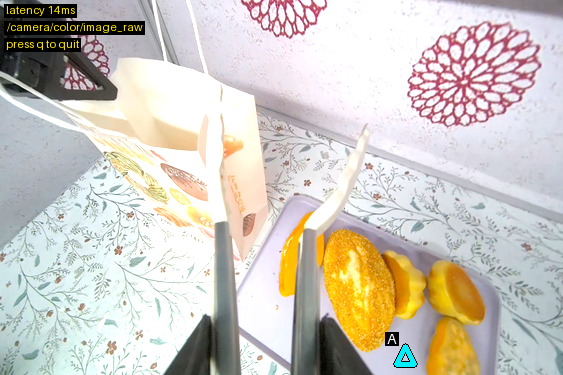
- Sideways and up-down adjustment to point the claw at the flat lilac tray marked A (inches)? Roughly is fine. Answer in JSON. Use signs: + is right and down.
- {"right_in": 8, "down_in": 10}
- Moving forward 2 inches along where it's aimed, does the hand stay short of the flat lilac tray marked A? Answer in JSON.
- {"estimate": true}
